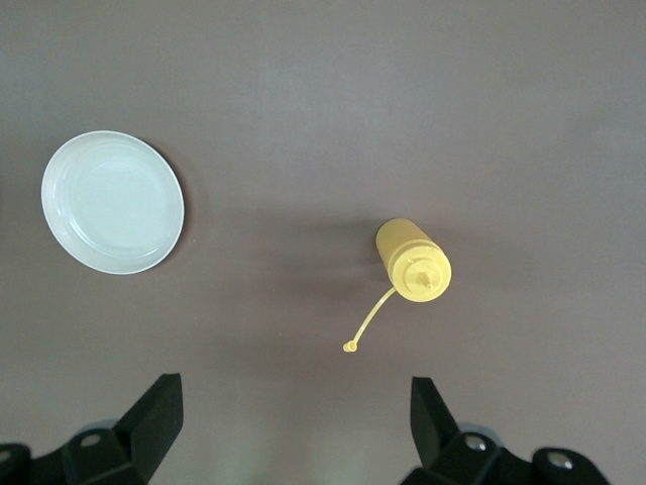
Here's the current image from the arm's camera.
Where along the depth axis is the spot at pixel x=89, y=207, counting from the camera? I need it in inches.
21.9 in or so.
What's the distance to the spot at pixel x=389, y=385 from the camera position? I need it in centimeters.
It's about 61.5 cm away.
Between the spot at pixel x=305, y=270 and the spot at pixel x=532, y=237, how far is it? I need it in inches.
Around 13.0 in.
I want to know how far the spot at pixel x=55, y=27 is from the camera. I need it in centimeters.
Close to 51.0 cm.
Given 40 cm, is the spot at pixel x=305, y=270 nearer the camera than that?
no
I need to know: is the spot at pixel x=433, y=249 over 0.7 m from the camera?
no
